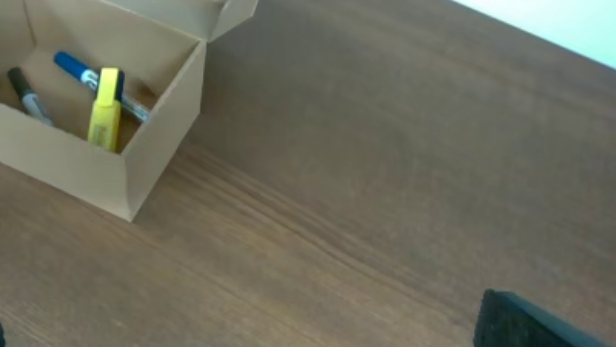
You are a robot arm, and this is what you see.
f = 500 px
- How far away along the pointing direction is the yellow highlighter near x=105, y=114 from the gripper fingertips? A rough figure will do.
- 34 cm.
- Give the horizontal offset in the image from the fingertips to the yellow highlighter near x=105, y=114. A rough figure will do.
- 13 cm left, more or less.
